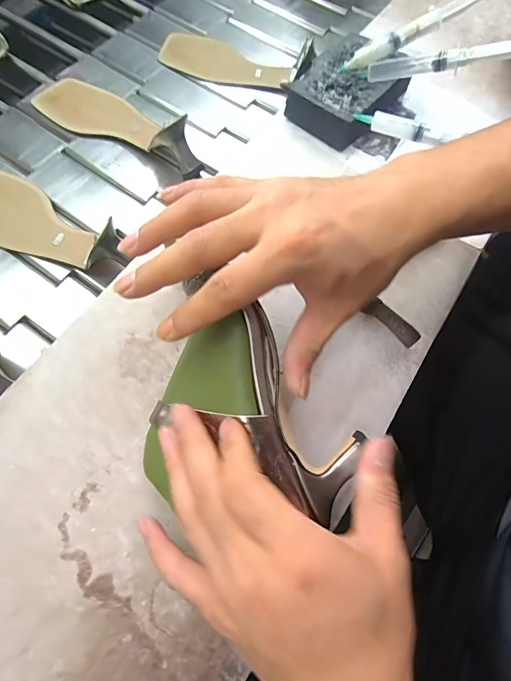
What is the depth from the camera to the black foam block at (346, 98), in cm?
41.7
